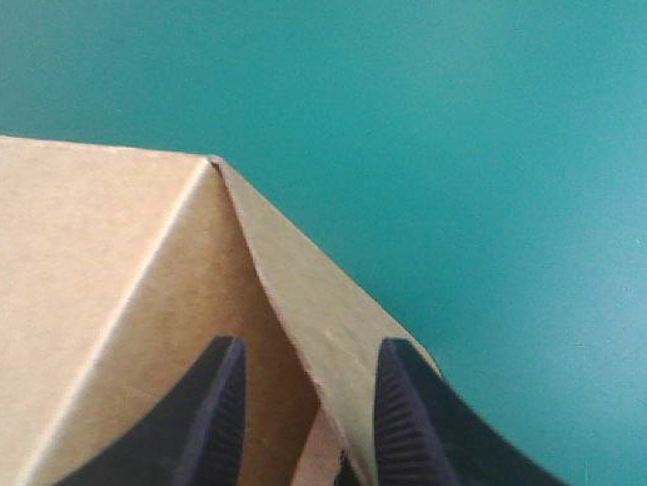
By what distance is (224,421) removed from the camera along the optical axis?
3.87 inches

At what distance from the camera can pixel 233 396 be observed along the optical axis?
0.105 metres

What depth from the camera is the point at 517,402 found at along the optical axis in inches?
11.16

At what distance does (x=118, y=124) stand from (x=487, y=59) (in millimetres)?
286

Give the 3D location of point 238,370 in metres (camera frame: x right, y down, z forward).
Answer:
(-0.015, 0.022, 0.107)

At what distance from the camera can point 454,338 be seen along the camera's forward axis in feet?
0.999

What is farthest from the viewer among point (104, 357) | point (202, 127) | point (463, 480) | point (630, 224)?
point (202, 127)

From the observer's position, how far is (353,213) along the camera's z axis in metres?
0.351

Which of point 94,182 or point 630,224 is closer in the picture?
point 94,182

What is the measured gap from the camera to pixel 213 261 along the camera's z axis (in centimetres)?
16.4

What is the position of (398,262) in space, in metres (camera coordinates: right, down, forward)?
(0.040, 0.010, 0.329)

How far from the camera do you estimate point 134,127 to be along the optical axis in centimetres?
46.5

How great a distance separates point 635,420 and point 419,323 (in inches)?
3.93

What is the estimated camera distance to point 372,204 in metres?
0.346

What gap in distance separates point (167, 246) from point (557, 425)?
0.201m

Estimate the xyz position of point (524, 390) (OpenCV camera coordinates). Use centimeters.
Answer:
(9.0, 6.5, 28.3)

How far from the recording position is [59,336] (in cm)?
14.3

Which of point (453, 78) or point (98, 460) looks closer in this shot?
point (98, 460)

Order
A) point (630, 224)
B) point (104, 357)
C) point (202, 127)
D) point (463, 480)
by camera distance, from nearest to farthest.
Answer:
point (463, 480) < point (104, 357) < point (630, 224) < point (202, 127)

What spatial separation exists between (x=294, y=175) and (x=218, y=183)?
0.720 ft

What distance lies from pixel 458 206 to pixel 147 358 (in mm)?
210

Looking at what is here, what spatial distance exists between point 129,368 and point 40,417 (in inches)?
0.81

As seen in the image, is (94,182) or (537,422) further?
(537,422)
